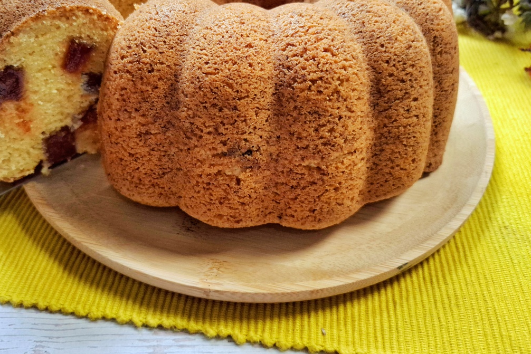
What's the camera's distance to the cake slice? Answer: Estimated at 34.2 cm.
